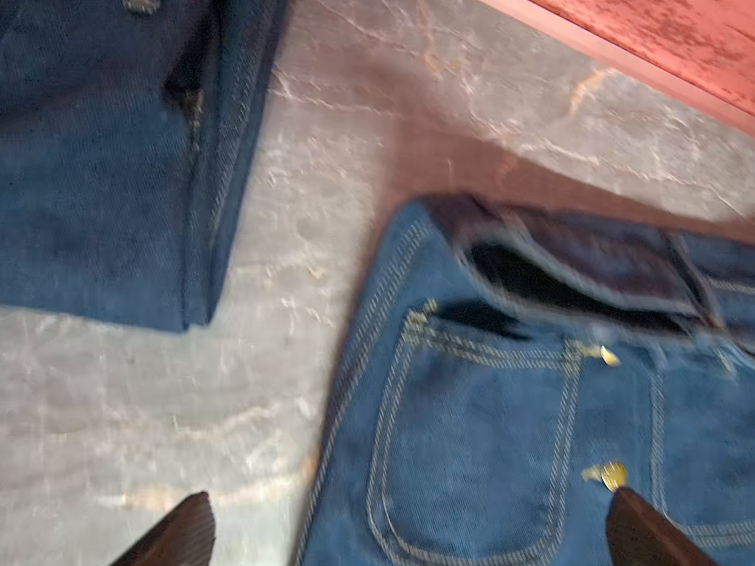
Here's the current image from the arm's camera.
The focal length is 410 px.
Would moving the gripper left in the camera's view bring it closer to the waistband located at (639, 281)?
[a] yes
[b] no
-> b
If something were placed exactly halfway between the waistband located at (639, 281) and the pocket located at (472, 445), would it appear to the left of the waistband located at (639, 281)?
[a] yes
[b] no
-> a
